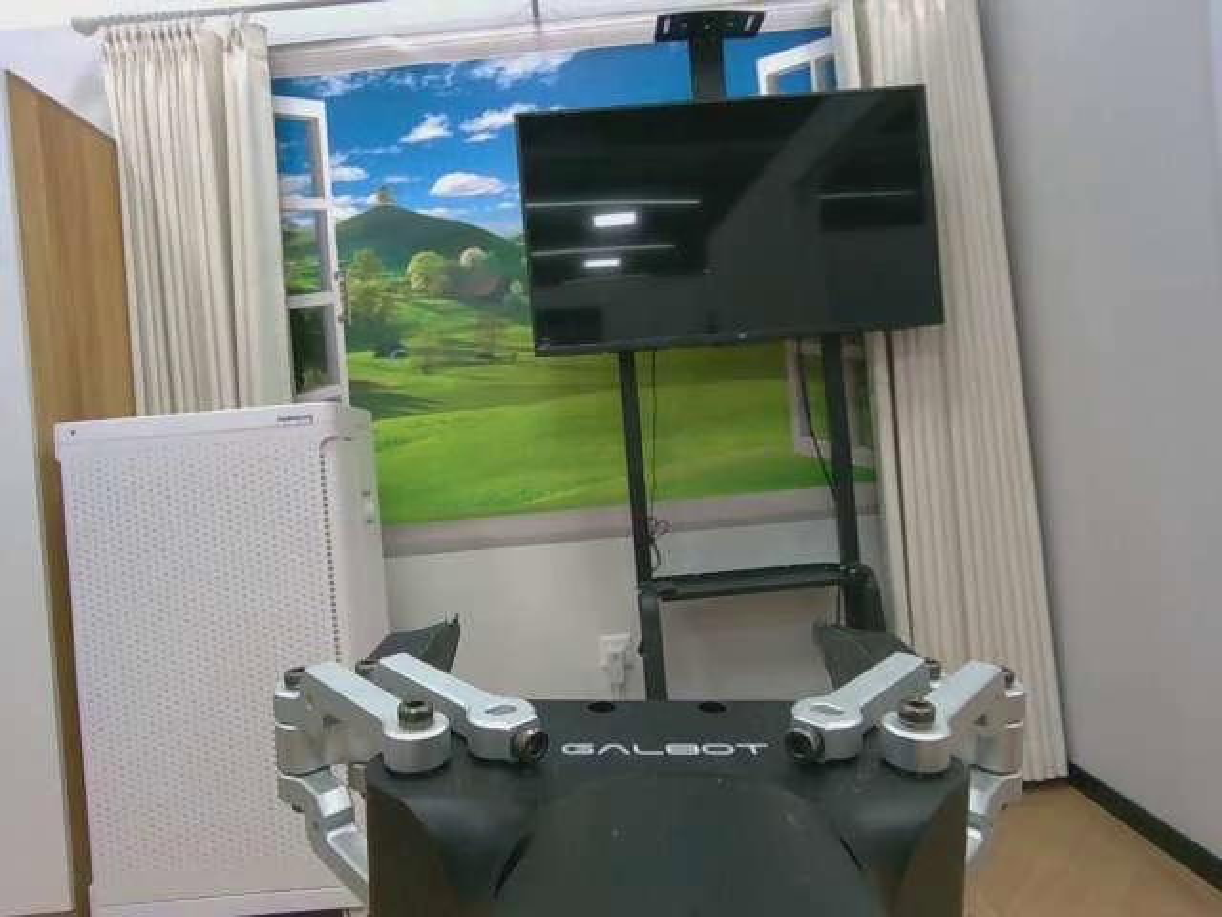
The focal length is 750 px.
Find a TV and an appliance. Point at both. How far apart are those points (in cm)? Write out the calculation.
TV: at (730, 213), depth ≈ 170.2 cm
Appliance: at (212, 648), depth ≈ 144.2 cm
Gap across the image ≈ 140.3 cm
Depth gap = 170.2 − 144.2 = 26.0 cm
Distance = √(gap across the image² + depth gap²) = √(140.3² + 26.0²) = 142.7 cm
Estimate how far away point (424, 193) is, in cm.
196.1
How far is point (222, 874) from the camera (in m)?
1.447
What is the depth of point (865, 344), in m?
1.861
